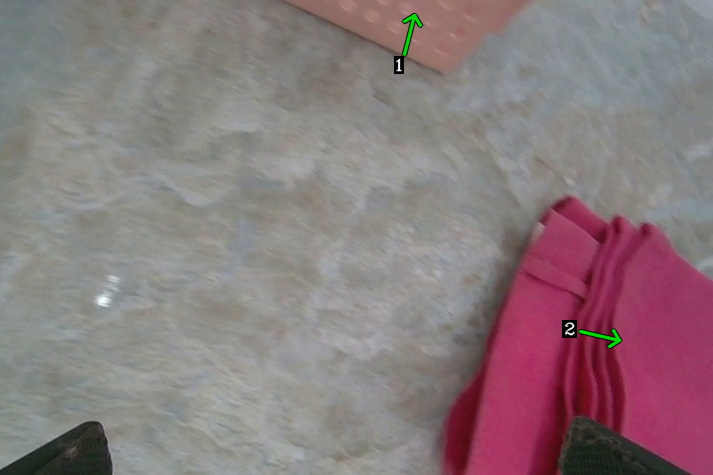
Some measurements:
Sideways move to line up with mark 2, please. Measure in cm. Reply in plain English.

The side offset from the fingertips to mark 2 works out to 16.6 cm to the right.

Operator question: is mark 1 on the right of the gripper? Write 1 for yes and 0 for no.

1

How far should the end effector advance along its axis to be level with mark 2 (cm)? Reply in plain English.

The fingertips would draw even with mark 2 after a forward move of 15.9 cm.

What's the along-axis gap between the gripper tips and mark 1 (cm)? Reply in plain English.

Counting only the direction the gripper points, mark 1 is ahead of the jaw tips by 22.1 cm.

